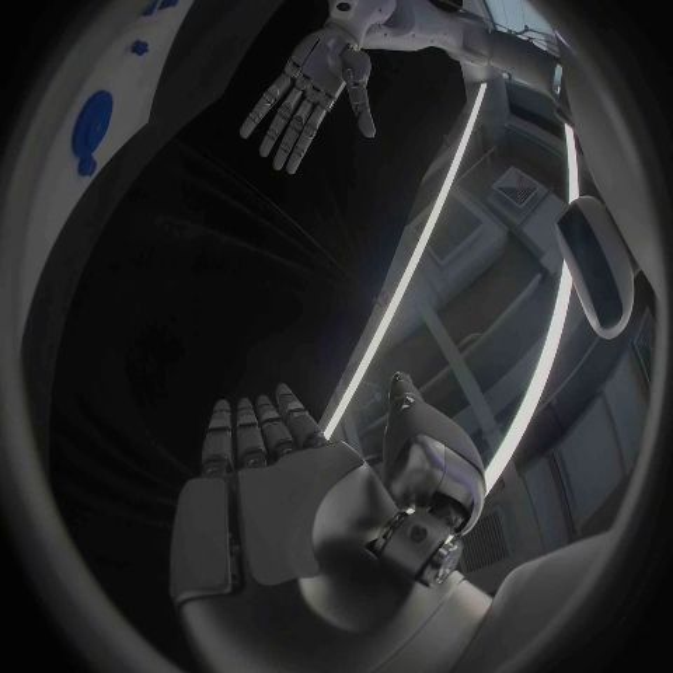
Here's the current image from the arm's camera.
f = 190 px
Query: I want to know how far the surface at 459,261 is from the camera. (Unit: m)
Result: ~1.59 m
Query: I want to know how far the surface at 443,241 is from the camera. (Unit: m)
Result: ~1.82 m
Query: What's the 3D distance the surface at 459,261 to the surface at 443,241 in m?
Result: ~0.35 m
